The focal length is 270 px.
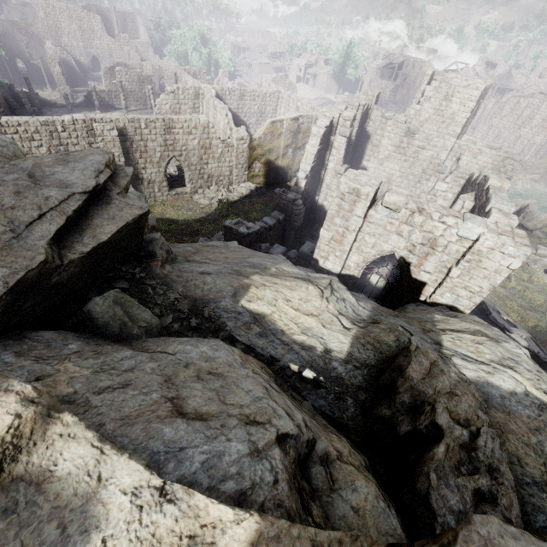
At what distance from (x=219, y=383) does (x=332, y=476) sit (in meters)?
1.54

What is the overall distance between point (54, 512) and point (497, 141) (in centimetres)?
6359

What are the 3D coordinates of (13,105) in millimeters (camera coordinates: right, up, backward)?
(-30837, 19899, -32406)

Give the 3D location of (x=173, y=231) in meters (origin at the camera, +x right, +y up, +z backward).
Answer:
(-7.53, 3.17, -20.50)

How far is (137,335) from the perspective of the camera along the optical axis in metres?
3.93

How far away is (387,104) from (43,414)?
80690 millimetres

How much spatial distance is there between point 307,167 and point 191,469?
57.9ft

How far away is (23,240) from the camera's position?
12.5ft

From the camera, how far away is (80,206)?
191 inches

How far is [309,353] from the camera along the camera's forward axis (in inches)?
193

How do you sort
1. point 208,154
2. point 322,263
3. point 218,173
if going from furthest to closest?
point 218,173, point 208,154, point 322,263

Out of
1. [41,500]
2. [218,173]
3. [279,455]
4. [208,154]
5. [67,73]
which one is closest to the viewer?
[41,500]

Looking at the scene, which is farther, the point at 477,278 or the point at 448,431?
the point at 477,278

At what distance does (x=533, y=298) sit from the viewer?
17359mm

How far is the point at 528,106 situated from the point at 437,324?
56329mm

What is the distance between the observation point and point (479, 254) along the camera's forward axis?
848 centimetres

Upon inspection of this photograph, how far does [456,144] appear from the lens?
2712cm

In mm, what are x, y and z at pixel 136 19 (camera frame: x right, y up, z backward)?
(-32696, 60604, -65188)

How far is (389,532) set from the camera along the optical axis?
2.47 meters

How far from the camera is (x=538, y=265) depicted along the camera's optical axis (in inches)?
787

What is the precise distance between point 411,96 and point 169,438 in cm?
7556

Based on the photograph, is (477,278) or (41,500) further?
(477,278)

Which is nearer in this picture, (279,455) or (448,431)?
(279,455)
